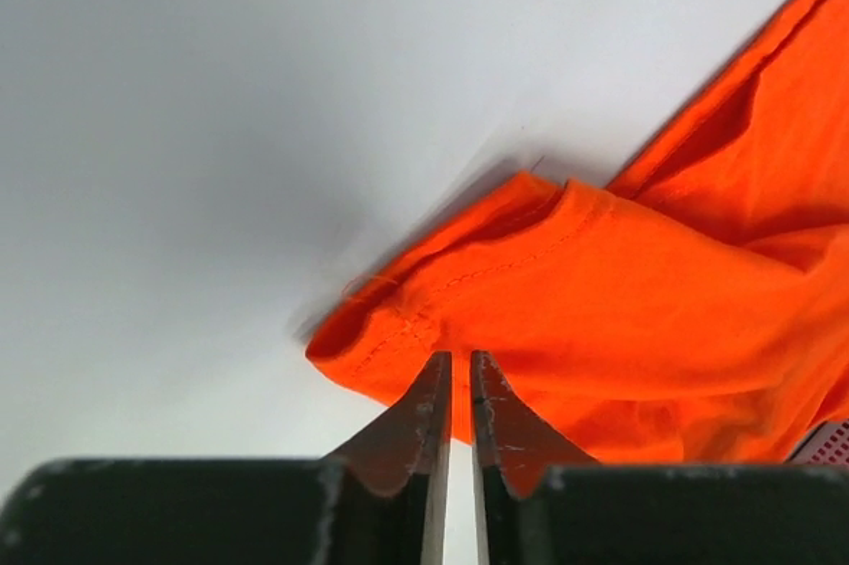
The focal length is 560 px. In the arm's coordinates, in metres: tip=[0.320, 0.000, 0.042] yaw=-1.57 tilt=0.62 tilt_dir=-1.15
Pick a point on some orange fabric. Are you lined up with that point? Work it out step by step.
Orange fabric: at (656, 341)
Going straight down, the gripper lands at: (416, 318)
Error right in the picture ≈ 0.123 m
Error up in the picture ≈ -0.069 m
Picture right, in the arm's axes = (cos(yaw), sin(yaw)) = (cos(-1.57), sin(-1.57)) = (0.001, -1.000)
Picture up, in the arm's axes = (-sin(yaw), cos(yaw)) = (1.000, 0.001)
Move = error right * picture right + error up * picture up = 0.123 * (0.001, -1.000) + (-0.069) * (1.000, 0.001) = (-0.069, -0.123) m
New position = tip + move = (0.320, 0.000) + (-0.069, -0.123) = (0.251, -0.123) m
Distance to move = sqrt((-0.069)^2 + (-0.123)^2) = 0.141 m
Lined up (within 0.02 m)? 0.141 >= 0.02, so no
